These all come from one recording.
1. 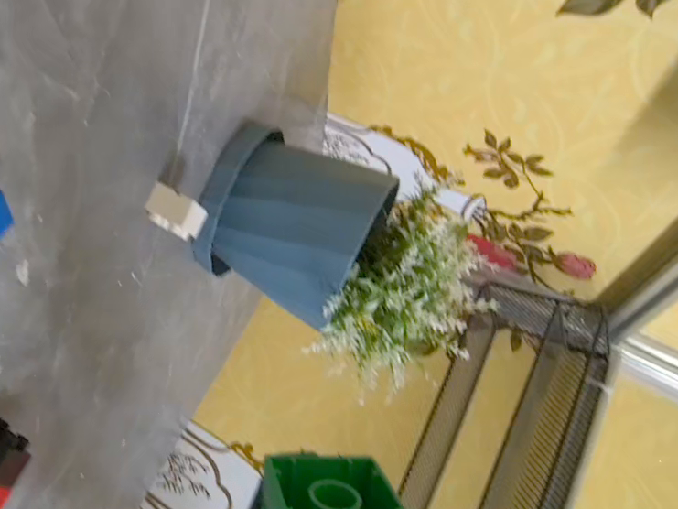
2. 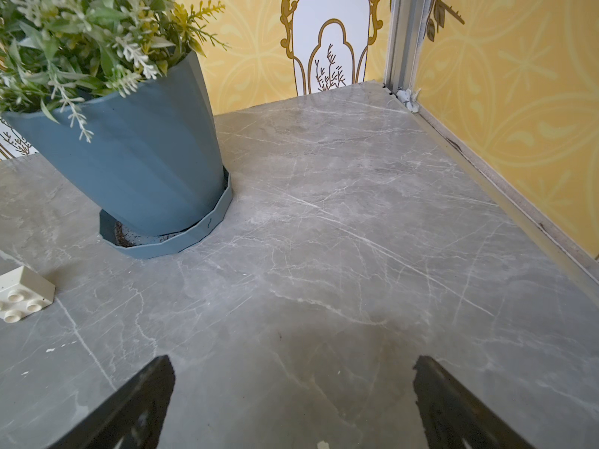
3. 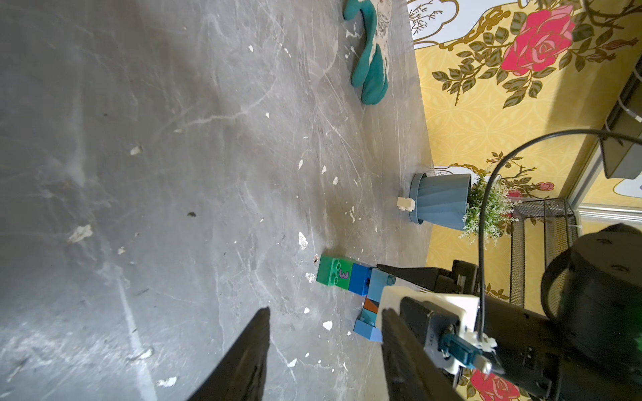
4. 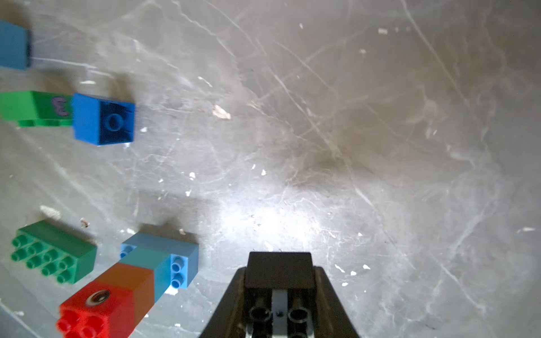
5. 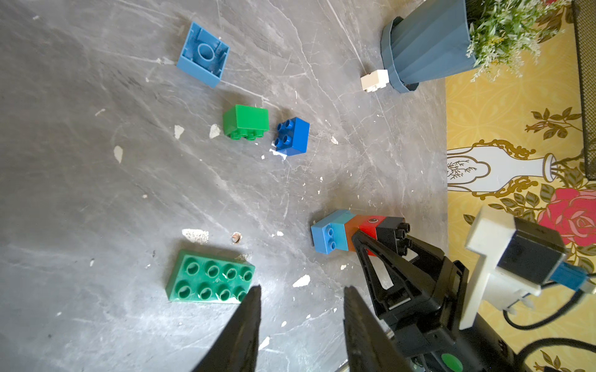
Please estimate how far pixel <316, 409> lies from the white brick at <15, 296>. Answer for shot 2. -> Pixel <316, 409> and the white brick at <15, 296> sit about 9.8 inches from each other.
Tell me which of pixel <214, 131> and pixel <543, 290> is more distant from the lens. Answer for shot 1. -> Between pixel <214, 131> and pixel <543, 290>, the more distant from the lens is pixel <543, 290>.
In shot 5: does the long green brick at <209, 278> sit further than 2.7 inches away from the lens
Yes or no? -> yes
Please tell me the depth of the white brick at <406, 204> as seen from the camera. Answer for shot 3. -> The range from the camera to the white brick at <406, 204> is 19.5 inches.
